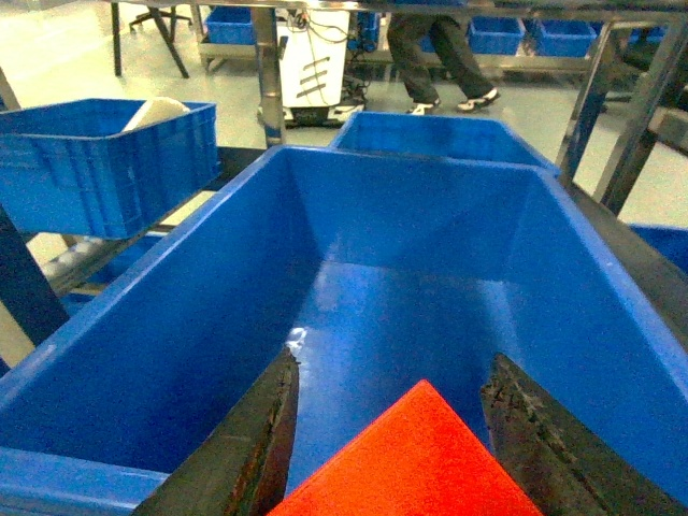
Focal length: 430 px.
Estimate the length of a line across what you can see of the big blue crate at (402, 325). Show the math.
True span: about 36.0 cm
Edge pixels: (55, 334), (661, 320)
Span in pixels = sqrt((661 - 55)^2 + (334 - 320)^2) = 606 px
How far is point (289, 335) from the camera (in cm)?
50.8
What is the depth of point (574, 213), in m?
0.421
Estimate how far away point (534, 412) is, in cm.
7.6
